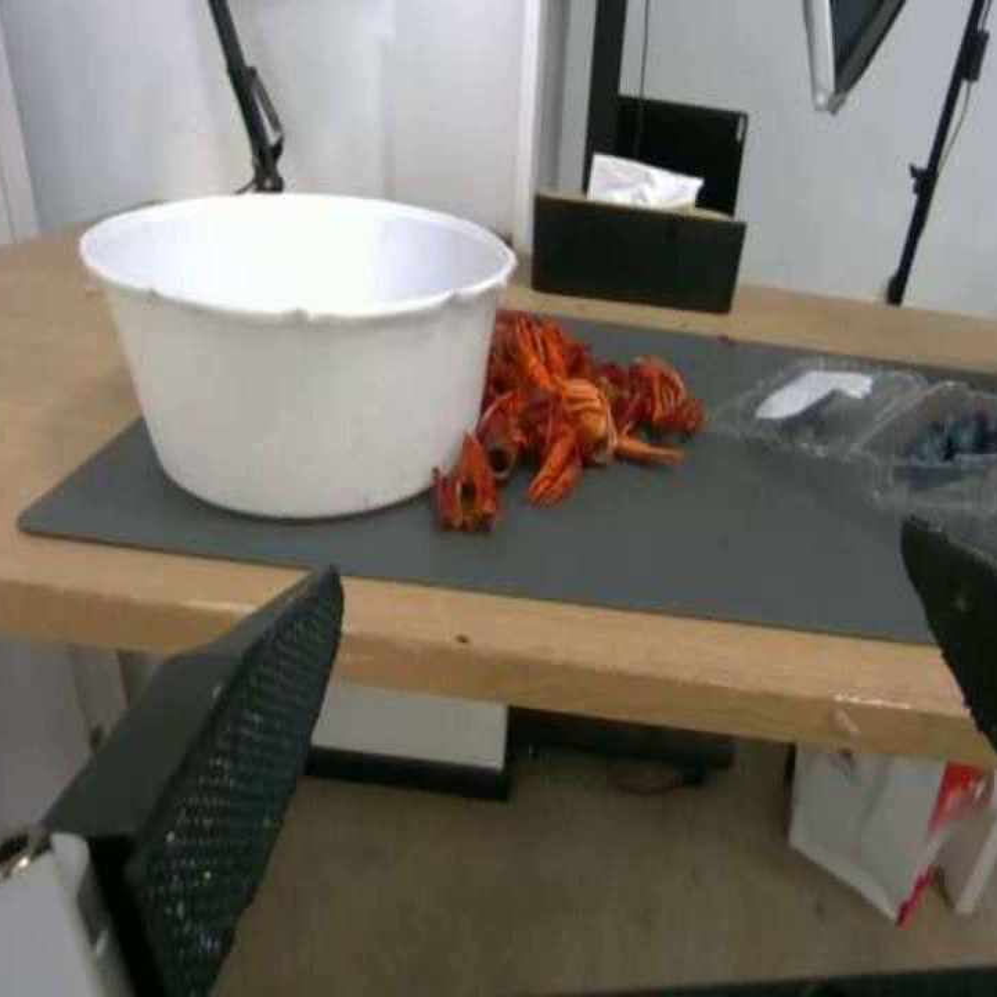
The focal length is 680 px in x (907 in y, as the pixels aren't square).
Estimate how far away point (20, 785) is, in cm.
89.7
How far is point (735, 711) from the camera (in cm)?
29.9
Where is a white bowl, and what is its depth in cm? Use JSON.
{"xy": [306, 334], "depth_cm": 29.3}
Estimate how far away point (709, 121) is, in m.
2.777
